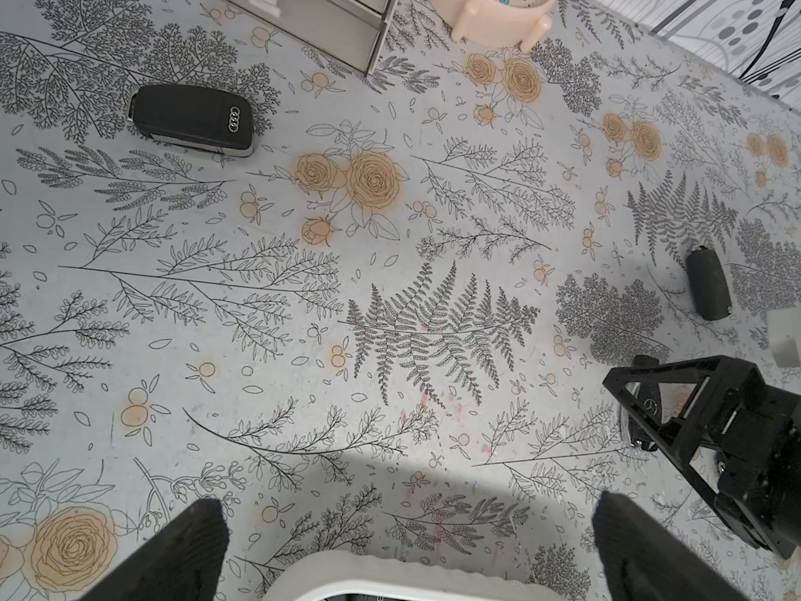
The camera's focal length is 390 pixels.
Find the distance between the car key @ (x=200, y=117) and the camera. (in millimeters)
233 mm
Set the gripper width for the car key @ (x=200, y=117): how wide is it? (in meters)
0.035 m
